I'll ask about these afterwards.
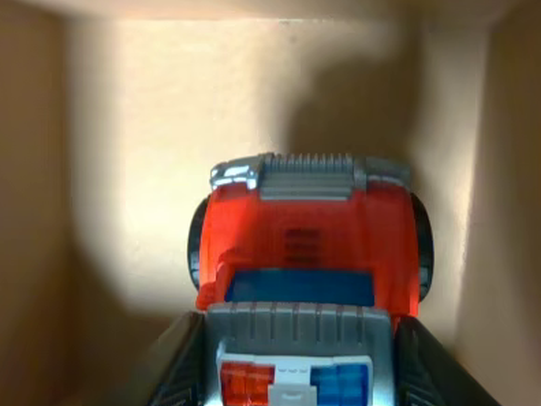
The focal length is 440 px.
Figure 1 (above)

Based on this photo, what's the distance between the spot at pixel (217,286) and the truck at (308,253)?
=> 2.1 cm
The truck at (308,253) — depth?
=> 9.8 cm
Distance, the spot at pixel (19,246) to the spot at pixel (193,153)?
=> 7.6 cm
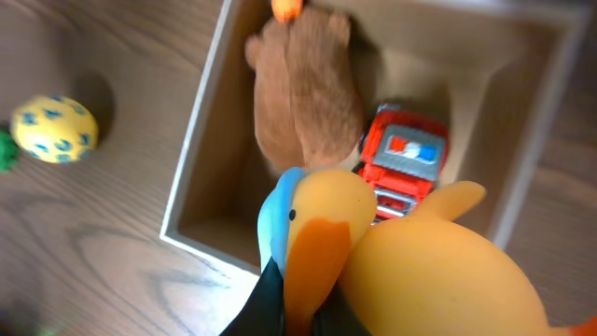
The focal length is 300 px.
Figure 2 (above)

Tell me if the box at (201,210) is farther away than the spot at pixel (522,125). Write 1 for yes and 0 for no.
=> 1
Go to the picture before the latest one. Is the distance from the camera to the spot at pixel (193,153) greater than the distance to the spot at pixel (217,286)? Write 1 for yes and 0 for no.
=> 1
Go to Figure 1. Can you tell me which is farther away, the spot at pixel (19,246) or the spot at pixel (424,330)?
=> the spot at pixel (19,246)
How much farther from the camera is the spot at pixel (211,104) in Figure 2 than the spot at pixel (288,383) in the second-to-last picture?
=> 10.0 cm
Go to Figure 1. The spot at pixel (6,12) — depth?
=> 15.7 cm
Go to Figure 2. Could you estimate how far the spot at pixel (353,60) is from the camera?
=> 25.5 cm
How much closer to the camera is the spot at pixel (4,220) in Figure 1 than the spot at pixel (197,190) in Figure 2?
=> 3.6 cm
